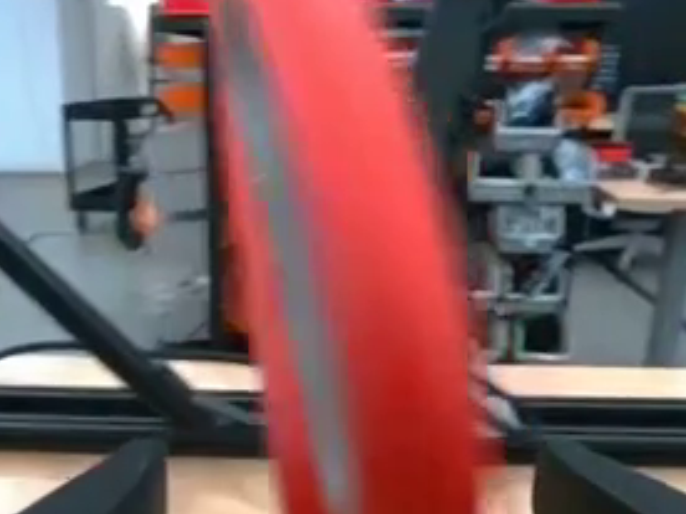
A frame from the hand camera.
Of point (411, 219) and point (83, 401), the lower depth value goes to point (411, 219).
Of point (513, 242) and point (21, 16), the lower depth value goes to point (513, 242).
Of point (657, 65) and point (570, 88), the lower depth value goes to point (570, 88).
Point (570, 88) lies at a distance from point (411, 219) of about 2.1 m.
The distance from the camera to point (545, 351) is 2.2 m.
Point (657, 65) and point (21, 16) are 3.7 m apart.
